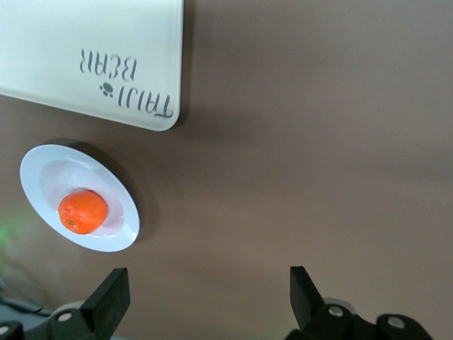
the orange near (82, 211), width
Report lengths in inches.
2.8 in
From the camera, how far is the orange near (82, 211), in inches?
17.1 in
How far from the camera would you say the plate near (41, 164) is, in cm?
43.4 cm
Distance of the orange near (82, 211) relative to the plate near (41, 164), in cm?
10.0 cm
